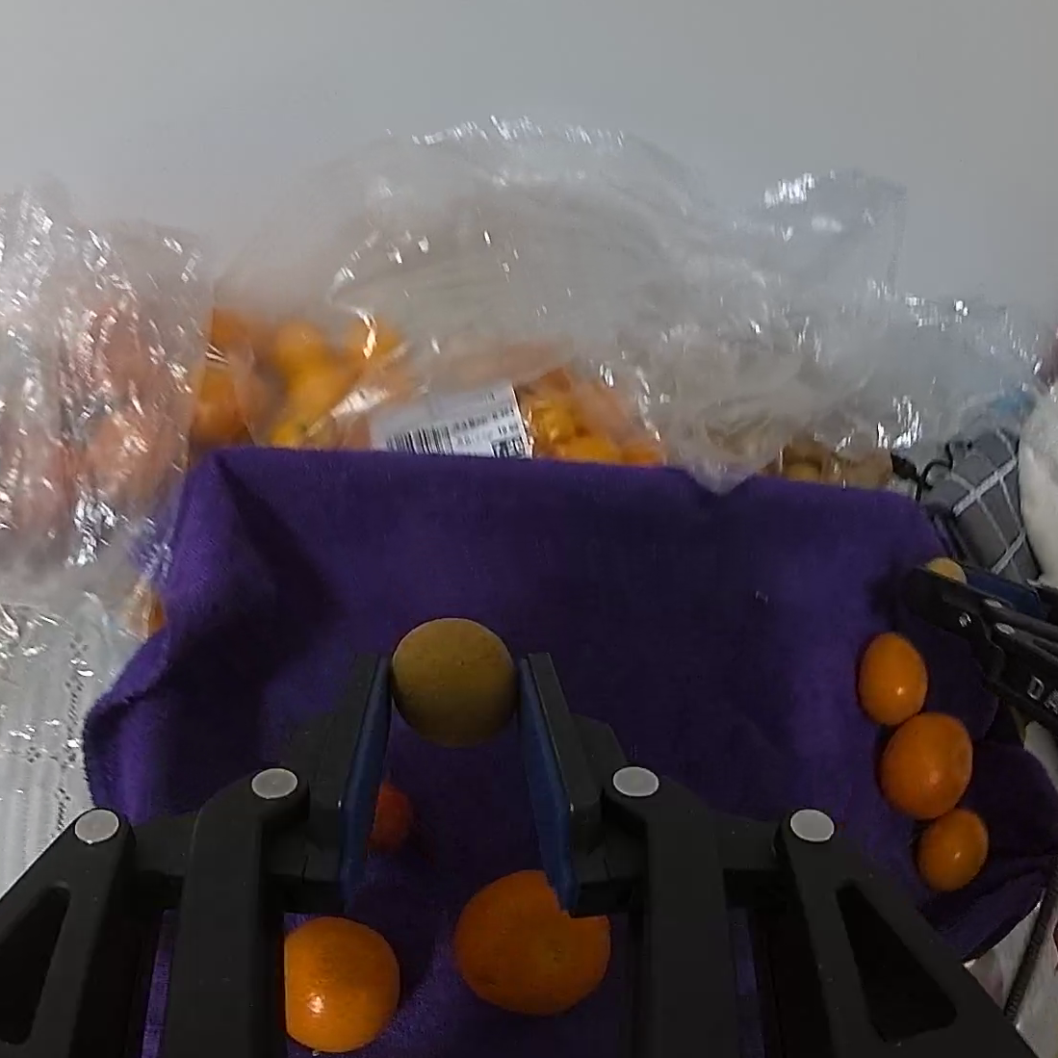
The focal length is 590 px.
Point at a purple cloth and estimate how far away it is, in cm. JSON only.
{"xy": [558, 546], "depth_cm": 21.7}
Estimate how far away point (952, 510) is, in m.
0.249
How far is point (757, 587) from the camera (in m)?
0.227
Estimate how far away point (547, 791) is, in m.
0.080
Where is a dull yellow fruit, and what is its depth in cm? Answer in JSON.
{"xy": [452, 681], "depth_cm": 11.2}
